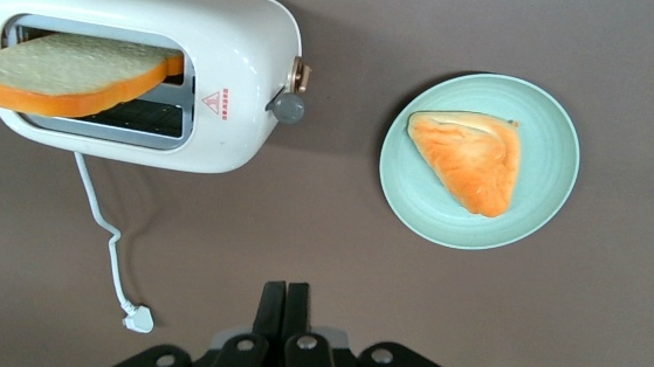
[request] If a marble started at the toaster and rolled straight toward the left edge of the photo, would it cross the photo's centre line? Answer in JSON.
[reply] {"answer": "no"}
[request] Is it true that the toaster is anywhere but the left half of the image? Answer in JSON.
[reply] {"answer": "no"}
